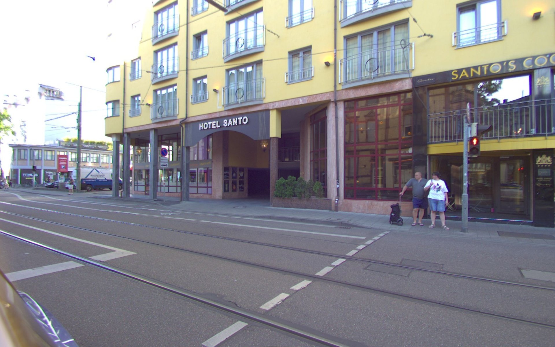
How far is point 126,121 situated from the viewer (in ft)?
72.9

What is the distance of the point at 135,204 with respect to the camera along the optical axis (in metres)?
19.7

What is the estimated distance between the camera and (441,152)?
1045cm

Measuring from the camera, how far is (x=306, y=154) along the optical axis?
52.5 ft

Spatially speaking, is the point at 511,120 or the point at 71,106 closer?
the point at 511,120

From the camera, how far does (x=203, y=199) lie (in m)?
21.5

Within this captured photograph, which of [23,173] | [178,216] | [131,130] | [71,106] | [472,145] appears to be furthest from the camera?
[71,106]

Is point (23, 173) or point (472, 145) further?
point (23, 173)

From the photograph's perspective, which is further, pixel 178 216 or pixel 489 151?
pixel 178 216

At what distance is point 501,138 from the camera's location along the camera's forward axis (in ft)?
30.1

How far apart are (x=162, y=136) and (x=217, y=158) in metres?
7.08

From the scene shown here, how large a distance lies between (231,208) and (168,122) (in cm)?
835

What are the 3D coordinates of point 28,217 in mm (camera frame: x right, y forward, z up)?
(-9793, 11556, -1747)

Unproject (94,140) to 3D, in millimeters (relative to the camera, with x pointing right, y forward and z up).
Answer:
(-36389, 58879, 6261)

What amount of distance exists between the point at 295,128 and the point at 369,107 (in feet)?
28.6

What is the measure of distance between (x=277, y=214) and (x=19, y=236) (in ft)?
27.1

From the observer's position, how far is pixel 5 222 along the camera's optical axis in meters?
9.86

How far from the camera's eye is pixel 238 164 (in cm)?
2209

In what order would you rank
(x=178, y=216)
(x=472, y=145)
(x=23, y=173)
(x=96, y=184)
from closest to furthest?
(x=472, y=145) < (x=178, y=216) < (x=96, y=184) < (x=23, y=173)

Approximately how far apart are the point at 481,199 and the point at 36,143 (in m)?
66.8

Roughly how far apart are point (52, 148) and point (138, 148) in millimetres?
33988

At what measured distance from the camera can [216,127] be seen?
667 inches

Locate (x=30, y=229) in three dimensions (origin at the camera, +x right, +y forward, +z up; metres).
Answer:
(-7.00, 8.32, -1.61)
